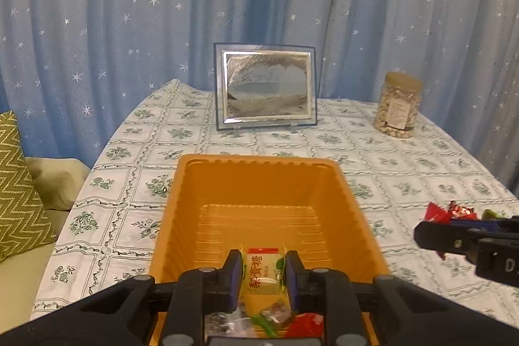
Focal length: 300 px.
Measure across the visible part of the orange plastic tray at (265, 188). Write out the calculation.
True size: about 21.3 cm
Opposite edges: (163, 217), (365, 218)
Size in pixels = sqrt((365 - 163)^2 + (218 - 217)^2) = 202 px
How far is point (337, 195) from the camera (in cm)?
36.3
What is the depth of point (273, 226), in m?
0.382
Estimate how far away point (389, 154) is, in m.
0.568
